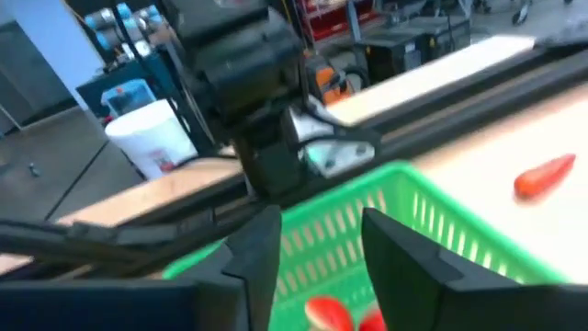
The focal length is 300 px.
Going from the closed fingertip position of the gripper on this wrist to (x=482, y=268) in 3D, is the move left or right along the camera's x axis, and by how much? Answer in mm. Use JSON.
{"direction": "right", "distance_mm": 30}

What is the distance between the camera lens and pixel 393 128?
0.29m

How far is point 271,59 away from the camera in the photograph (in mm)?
190

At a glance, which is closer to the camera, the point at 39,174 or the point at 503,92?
the point at 503,92

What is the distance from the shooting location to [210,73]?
0.18m

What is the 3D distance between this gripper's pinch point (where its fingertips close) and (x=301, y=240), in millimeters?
72

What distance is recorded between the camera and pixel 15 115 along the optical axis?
14.367 ft

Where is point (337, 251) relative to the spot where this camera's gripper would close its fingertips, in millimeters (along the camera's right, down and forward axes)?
(16, 34, 79)

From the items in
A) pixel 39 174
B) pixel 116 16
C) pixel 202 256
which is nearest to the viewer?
pixel 202 256

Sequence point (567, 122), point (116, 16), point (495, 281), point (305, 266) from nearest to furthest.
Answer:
point (495, 281)
point (305, 266)
point (567, 122)
point (116, 16)

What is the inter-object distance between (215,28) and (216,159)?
22.9cm

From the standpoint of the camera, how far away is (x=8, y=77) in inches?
164.66

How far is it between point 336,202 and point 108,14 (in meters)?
2.31

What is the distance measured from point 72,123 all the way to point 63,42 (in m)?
1.27

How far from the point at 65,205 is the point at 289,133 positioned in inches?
120.92

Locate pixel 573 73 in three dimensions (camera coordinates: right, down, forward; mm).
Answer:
(258, -88, 275)

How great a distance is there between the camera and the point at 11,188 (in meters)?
3.20

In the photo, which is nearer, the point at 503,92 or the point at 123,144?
the point at 503,92

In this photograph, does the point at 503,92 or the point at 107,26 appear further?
the point at 107,26

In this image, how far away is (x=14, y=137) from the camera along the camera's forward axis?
4.86 meters

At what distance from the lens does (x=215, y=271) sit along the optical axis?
60mm

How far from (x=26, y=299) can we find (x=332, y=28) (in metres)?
3.71

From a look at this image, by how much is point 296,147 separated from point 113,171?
3184mm

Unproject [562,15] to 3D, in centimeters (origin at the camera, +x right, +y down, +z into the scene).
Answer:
(231.5, -132.1, 257.0)

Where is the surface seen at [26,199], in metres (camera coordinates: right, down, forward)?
(-2.601, 0.313, 2.843)

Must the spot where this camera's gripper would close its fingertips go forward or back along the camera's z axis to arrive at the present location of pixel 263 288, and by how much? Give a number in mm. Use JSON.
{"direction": "back", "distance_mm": 33}

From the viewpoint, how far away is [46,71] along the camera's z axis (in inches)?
167.97
